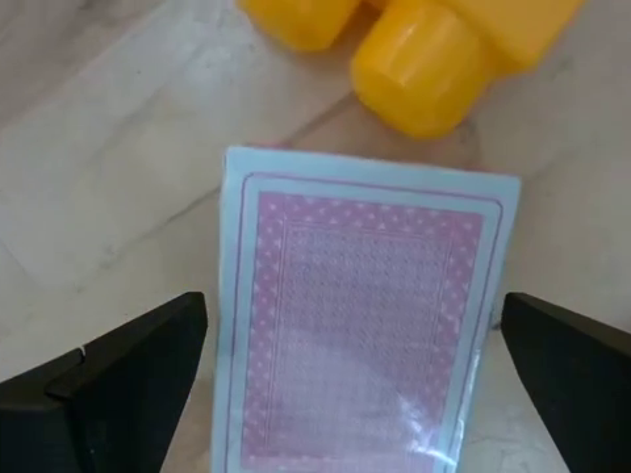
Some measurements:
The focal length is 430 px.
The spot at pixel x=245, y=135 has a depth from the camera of 113 mm.
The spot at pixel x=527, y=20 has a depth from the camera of 78 mm.
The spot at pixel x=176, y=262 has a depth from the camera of 121 mm.
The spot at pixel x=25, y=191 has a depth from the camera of 118 mm.
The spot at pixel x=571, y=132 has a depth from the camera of 111 mm.
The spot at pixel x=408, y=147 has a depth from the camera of 113 mm.
